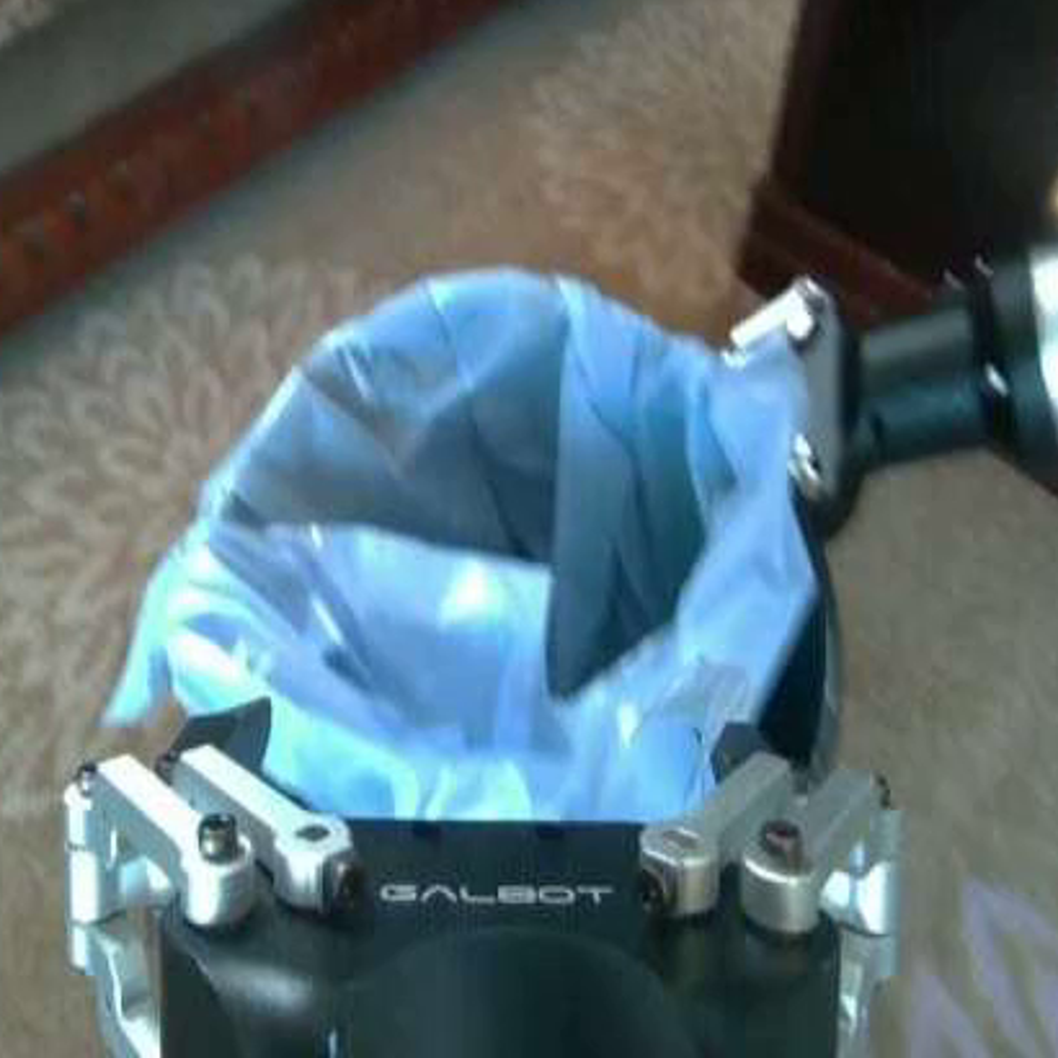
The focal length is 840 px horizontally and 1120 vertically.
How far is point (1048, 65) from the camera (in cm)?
52.9
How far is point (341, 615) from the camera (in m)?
0.31
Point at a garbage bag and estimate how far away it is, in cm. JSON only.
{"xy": [514, 458], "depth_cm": 37.4}
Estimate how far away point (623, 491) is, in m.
0.36
